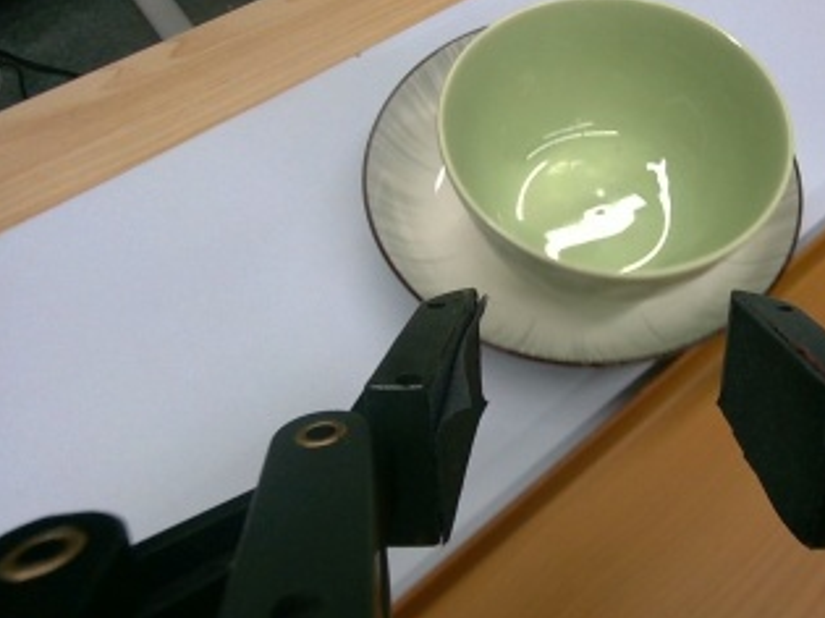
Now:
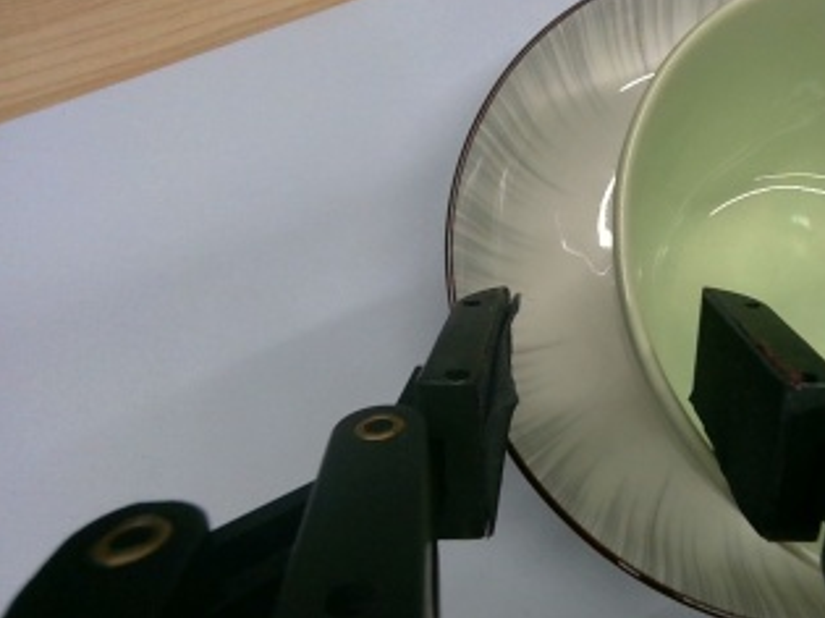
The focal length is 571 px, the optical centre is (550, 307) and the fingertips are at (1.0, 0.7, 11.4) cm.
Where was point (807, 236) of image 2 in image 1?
[594, 164]
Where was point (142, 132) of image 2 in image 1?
[150, 193]
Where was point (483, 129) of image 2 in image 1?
[376, 142]
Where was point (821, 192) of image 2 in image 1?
[579, 135]
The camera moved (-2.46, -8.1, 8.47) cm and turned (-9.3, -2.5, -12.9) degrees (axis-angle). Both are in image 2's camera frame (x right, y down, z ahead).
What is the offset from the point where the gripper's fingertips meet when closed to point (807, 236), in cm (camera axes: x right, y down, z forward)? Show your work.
Same point in image 1: (594, 164)
Lens distortion: small
Without the rotation = (594, 164) rotated by (9.3, 2.5, 12.9) degrees = (666, 78)
Disparity in y = 78 - 236 = -158 px
Pixels from centre = 78 - 307 = -229 px
Depth = (focal length * move down - pixels from centre * move ahead) / disparity = (571 * (-8.1) - (-229) * 8.47) / (-158) = (-4625.1 - (-1939.63)) / (-158) = -2685.47 / (-158) = 17.0 cm
Right of the camera = (x - centre x) * depth / focal length = (807 - 550) * 17.0 / 571 = 7.7 cm
Down from the camera = (y - centre y) * depth / focal length = (236 - 307) * 17.0 / 571 = -2.1 cm
Offset = (right, down, depth) - fingertips = (7.7, -2.1, 17.0) - (1.0, 0.7, 11.4) = (6.7, -2.8, 5.6) cm
If I closed now, would that point be between the fingertips? no
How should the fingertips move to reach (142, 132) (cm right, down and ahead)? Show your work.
Same point in image 1: (150, 193)
Lens distortion: small
Without the rotation = (150, 193) rotated by (9.3, 2.5, 12.9) degrees = (210, 10)
Disparity in y = 10 - 132 = -122 px
Pixels from centre = 10 - 307 = -297 px
Depth = (focal length * move down - pixels from centre * move ahead) / disparity = (571 * (-8.1) - (-297) * 8.47) / (-122) = (-4625.1 - (-2515.59)) / (-122) = -2109.51 / (-122) = 17.3 cm
Right of the camera: about -12.5 cm
Down from the camera: about -5.4 cm
Offset = (right, down, depth) - fingertips = (-12.5, -5.4, 17.3) - (1.0, 0.7, 11.4) = (-13.5, -6.1, 5.9) cm
If I closed now, would that point be between the fingertips? no
